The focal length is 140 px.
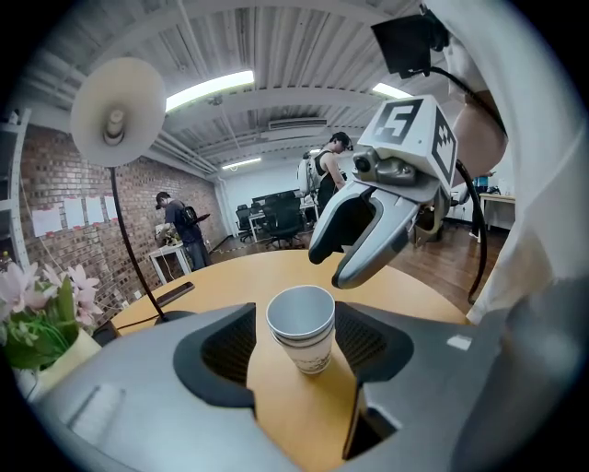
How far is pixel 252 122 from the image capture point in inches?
98.39

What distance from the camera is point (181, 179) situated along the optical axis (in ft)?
8.462

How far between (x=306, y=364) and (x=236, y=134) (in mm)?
3974

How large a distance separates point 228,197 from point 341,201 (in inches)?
203.50

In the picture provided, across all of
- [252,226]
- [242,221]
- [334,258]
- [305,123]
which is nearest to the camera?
[334,258]

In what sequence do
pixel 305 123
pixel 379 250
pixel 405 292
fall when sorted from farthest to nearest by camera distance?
pixel 305 123 → pixel 405 292 → pixel 379 250

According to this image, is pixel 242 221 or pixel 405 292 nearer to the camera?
pixel 405 292

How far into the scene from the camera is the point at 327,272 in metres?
0.387

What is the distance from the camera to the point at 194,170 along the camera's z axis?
318.8 cm

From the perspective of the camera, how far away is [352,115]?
2.708 metres

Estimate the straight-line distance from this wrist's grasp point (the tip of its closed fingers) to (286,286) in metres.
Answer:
0.269

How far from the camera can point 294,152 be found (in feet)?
14.775

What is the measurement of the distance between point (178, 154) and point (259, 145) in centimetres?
199.0

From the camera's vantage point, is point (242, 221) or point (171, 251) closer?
point (171, 251)

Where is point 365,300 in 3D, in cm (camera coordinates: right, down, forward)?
(14.8, 13.2, 24.7)

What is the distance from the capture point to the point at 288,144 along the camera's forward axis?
4.041 meters

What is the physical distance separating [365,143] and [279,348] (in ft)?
1.008

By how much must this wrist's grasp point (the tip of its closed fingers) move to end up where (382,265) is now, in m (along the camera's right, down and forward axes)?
(0.073, -0.027, 0.001)

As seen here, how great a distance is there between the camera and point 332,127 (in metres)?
3.308

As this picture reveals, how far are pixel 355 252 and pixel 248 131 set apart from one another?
386.6 cm

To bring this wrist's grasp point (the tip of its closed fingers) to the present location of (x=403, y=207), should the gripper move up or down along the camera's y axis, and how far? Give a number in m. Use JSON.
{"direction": "up", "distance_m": 0.077}

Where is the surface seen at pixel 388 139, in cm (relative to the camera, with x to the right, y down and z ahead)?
(8.8, -8.9, 9.7)

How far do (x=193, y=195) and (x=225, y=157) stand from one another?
1.684 metres

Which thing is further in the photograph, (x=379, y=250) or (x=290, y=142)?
(x=290, y=142)

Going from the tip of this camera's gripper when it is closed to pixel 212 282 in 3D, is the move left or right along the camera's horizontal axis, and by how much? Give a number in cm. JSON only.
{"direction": "left", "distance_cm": 30.4}

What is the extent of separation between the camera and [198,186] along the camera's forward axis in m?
3.387

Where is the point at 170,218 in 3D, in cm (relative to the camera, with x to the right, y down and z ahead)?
(-154.7, -21.5, 141.3)
